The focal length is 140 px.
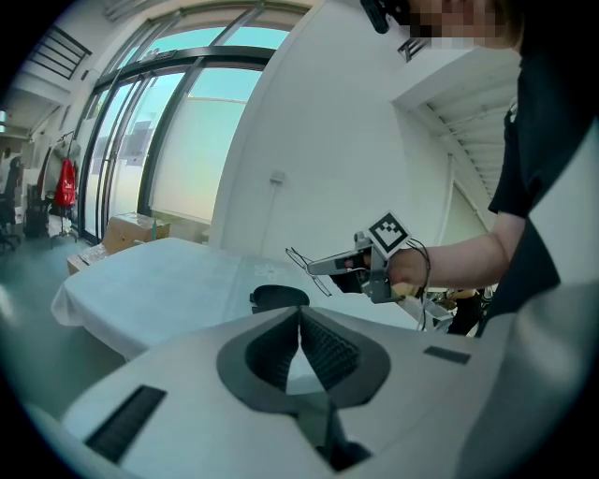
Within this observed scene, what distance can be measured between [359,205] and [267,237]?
2.452 ft

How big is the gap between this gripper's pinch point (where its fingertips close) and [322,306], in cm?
38.4

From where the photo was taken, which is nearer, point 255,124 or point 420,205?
point 255,124

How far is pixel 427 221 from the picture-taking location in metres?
1.206

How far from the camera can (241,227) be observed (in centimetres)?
94.7

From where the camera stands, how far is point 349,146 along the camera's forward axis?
93.6 centimetres

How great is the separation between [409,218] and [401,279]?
1299mm

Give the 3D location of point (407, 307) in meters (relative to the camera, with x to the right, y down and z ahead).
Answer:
(1.267, 0.800, 1.318)

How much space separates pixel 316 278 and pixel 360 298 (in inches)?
8.78

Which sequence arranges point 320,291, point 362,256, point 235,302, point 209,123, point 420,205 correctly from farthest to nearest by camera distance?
point 420,205 → point 209,123 → point 320,291 → point 235,302 → point 362,256

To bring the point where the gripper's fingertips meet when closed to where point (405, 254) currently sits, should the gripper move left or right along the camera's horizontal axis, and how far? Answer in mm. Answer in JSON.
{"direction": "right", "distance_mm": 181}

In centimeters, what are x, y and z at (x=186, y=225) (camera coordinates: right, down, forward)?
(-124.4, -14.6, 132.2)

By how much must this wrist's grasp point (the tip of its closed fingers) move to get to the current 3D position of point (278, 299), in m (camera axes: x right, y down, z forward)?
(-0.070, 0.129, 0.292)

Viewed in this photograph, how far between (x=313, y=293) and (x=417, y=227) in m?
1.376

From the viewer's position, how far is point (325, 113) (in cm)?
85.7

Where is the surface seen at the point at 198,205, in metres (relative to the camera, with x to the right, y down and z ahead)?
(-0.935, -0.316, 1.141)

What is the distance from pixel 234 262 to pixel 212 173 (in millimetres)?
982

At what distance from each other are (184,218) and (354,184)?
1552mm

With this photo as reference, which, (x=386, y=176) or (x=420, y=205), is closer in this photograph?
(x=386, y=176)

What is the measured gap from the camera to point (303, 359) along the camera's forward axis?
0.239 m

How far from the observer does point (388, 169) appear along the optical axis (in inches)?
40.05

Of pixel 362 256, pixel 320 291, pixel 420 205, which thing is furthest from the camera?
pixel 420 205

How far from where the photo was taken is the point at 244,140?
815 mm

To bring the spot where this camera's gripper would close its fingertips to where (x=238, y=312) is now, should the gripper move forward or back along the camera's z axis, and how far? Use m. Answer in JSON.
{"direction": "forward", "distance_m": 0.210}

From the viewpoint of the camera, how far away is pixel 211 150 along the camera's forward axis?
1.041 metres

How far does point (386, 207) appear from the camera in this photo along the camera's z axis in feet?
3.542

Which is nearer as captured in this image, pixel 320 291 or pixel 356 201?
pixel 320 291
